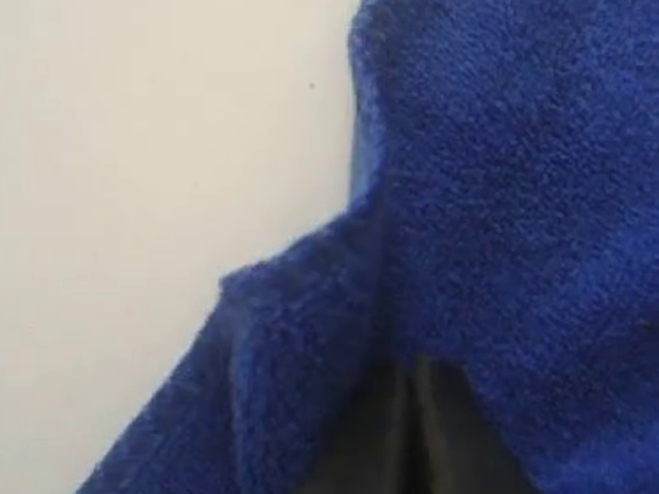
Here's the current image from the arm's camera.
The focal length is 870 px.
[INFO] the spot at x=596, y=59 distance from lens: 13 centimeters
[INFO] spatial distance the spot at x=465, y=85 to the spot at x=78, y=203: 6 centimeters
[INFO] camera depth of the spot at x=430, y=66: 13 centimeters
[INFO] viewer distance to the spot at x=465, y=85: 13 centimeters
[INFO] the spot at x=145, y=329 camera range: 13 centimeters
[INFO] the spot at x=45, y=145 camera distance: 14 centimeters
